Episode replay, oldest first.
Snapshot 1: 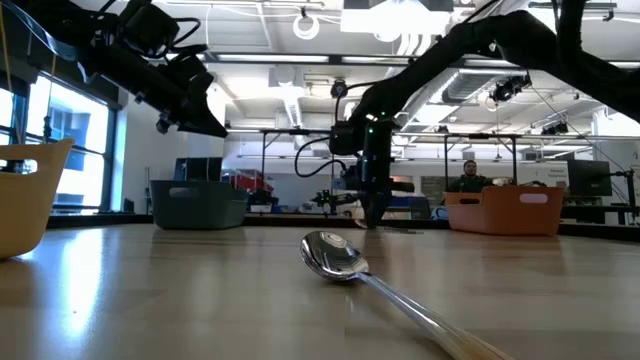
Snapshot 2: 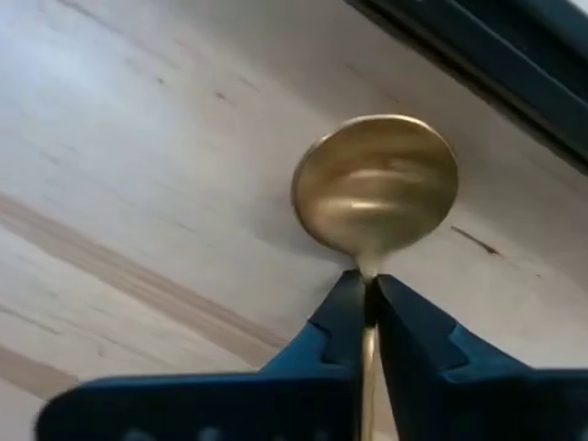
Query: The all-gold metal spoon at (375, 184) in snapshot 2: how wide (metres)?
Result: 0.041 m.
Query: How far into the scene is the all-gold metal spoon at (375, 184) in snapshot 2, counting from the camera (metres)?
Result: 0.103 m.
